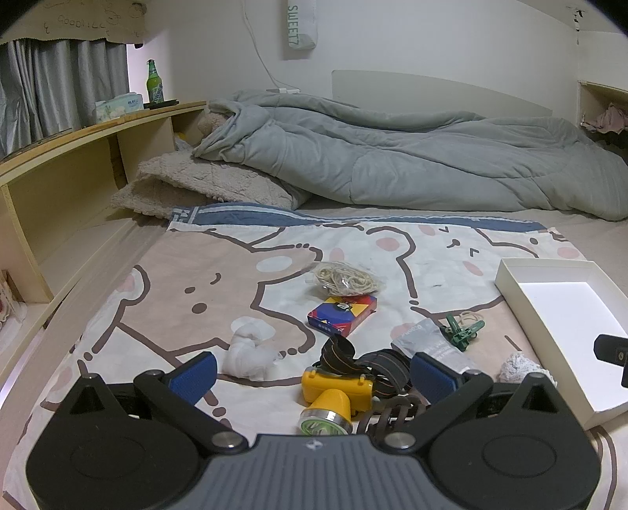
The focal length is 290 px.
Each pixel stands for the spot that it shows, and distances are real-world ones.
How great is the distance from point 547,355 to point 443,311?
0.172 meters

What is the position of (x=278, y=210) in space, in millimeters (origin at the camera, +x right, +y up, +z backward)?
(-82, 174, -655)

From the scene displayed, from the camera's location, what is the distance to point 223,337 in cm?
37.4

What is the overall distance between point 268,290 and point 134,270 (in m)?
0.243

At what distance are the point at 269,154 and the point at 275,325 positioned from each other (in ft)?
1.484

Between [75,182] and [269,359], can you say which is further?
[75,182]

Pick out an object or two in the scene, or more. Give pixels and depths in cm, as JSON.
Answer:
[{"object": "yellow headlamp", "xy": [334, 396], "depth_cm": 26.2}, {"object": "wooden shelf", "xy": [79, 168], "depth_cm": 64.6}, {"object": "red-blue card box", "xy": [341, 311], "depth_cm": 40.0}, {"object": "beige pillow", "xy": [188, 184], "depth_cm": 61.3}, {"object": "cartoon-print sheet", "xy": [188, 274], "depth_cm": 48.2}, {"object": "green bottle", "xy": [154, 82], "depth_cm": 87.1}]

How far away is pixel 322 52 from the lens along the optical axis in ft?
3.039

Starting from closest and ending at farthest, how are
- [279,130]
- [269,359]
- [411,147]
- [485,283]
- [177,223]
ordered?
[269,359] → [485,283] → [177,223] → [279,130] → [411,147]

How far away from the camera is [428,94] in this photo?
3.263ft

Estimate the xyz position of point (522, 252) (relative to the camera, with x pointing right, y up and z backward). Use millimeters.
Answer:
(463, 76, -526)

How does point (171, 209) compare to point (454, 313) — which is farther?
point (171, 209)

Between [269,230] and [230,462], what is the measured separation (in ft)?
1.924

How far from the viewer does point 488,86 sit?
93.5 cm

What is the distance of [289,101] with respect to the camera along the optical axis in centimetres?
83.2

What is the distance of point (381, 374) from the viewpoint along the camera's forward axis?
26.5 cm

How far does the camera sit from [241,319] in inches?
16.03

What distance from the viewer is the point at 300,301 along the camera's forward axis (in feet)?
1.457
